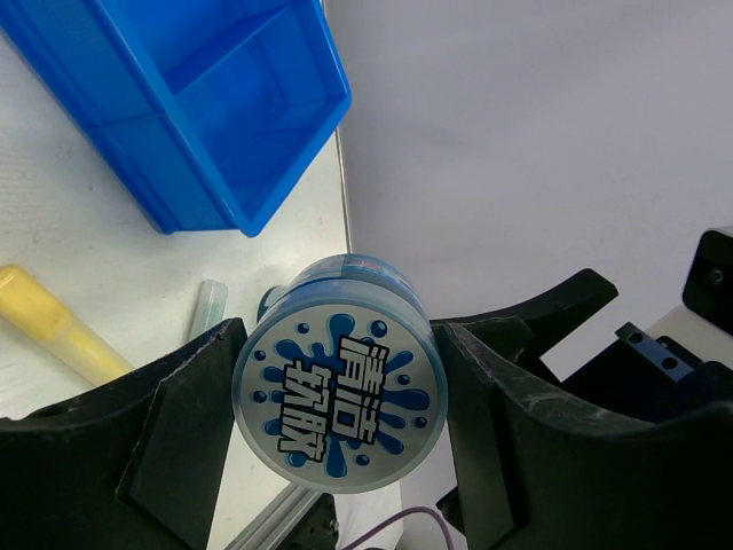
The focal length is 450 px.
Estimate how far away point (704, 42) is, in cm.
43.6
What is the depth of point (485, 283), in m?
0.59
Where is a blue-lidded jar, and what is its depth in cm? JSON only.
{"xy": [339, 392], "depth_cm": 13.2}
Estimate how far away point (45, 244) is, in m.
0.26
